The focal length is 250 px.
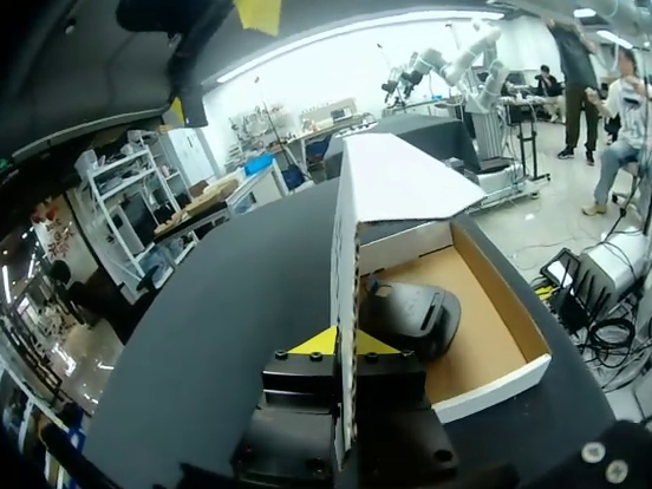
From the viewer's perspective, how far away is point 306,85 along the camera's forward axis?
154.47 inches

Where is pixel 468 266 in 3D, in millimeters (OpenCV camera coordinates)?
(158, 25, 245)

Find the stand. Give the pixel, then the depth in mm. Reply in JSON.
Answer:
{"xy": [417, 318], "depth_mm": 204}

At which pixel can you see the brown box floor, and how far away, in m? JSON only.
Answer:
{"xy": [480, 323], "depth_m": 0.183}

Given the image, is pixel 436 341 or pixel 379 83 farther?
pixel 379 83

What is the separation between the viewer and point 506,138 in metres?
1.417

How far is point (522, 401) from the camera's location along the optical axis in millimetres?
108

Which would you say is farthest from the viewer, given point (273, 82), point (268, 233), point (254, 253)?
point (273, 82)

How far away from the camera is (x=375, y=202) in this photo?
0.077 m

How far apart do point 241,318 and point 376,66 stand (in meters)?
4.755

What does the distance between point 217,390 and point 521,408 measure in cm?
29.3

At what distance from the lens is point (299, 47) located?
11.513 feet

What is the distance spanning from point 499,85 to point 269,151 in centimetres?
385.6

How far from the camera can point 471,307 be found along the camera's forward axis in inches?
7.89

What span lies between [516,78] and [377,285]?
20.466ft

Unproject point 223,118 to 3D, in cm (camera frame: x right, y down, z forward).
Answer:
(-208.9, -250.4, 425.0)

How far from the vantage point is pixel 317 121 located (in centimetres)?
421.0

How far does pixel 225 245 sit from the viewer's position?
0.627 m

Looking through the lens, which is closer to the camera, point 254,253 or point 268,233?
point 254,253
